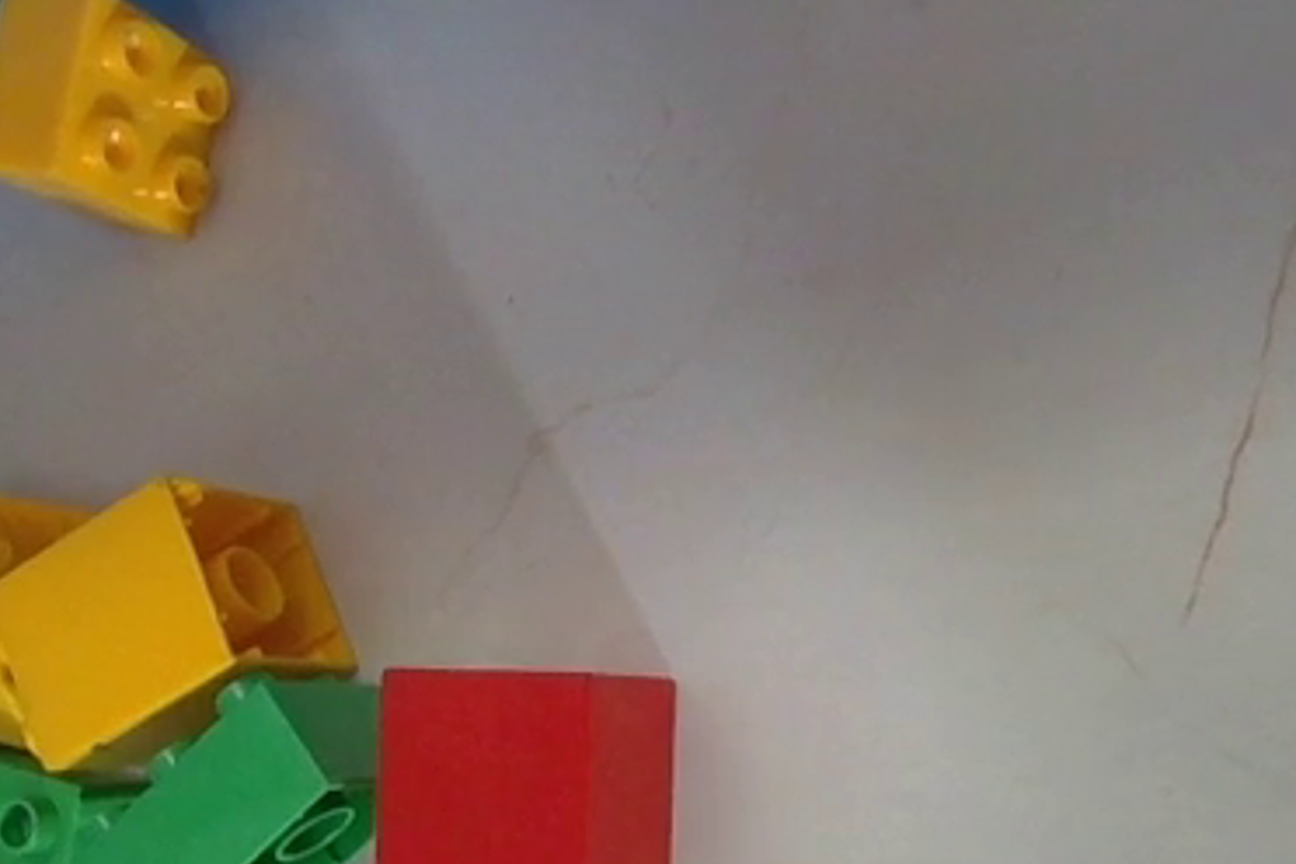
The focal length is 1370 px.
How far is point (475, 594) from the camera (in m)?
0.221
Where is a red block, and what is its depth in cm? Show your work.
Pixel: (524, 813)
Endpoints: (379, 826), (671, 835)
Apparent size = sqrt((671 - 379)^2 + (835 - 826)^2) = 292 px
Physical size: about 4.2 cm
Distance from the camera = focal length * physical size / apparent size = 1370 * 4.2 / 292 = 19.7 cm
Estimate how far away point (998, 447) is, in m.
0.196
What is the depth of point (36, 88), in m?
0.215
